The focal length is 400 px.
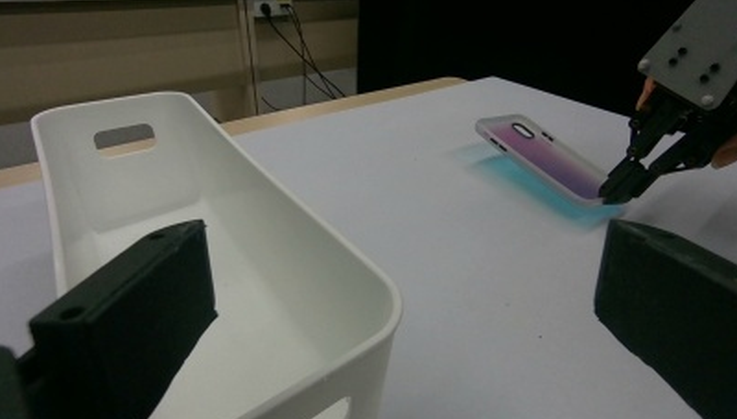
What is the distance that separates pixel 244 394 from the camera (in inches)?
8.14

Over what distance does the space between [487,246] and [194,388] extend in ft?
0.74

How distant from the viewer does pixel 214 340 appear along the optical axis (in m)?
0.23

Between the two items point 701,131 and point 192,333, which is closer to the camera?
point 192,333

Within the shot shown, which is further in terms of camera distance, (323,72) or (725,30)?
(323,72)

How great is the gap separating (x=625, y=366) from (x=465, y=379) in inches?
3.85

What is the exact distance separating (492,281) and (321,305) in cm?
14.2

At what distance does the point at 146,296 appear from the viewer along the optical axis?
69 mm

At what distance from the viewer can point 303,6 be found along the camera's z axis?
1.67 m

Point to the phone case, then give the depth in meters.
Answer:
(544, 154), 0.380 meters

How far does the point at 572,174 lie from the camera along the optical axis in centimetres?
36.6

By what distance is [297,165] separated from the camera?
418 mm

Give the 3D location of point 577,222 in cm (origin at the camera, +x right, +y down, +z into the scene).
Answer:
(18.6, 1.1, 35.3)

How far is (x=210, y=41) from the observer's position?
5.073 ft

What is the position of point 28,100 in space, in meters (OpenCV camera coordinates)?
(-1.120, -0.359, 1.314)

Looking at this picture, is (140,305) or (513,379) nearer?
(140,305)

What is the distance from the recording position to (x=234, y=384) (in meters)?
0.21

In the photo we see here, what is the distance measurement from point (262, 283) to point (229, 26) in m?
1.57
